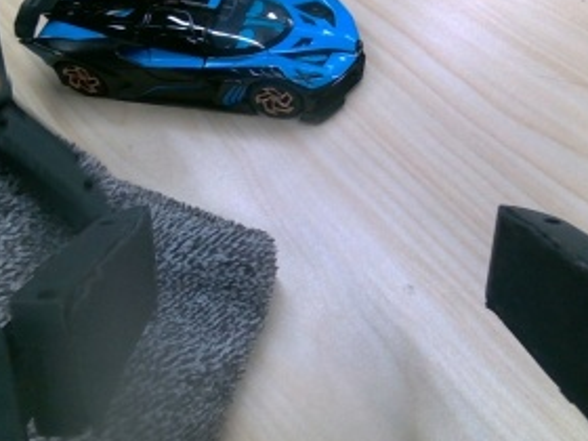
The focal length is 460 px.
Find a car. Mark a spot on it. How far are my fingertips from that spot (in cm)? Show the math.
Where the fingertips would meet: at (318, 238), depth ≈ 11.2 cm
Car: at (148, 34), depth ≈ 18.9 cm
Ahead = object depth − fingertip depth = 18.9 − 11.2 = 7.7 cm
Right of the fingertips ≈ -6.5 cm
Down from the fingertips ≈ -7.9 cm
Straight-line distance = √(ahead² + right² + down²) = √(7.7² + (-6.5)² + (-7.9)²) = 12.8 cm
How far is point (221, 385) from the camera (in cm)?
11.5
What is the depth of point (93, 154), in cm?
19.6
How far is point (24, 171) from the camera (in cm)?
10.7
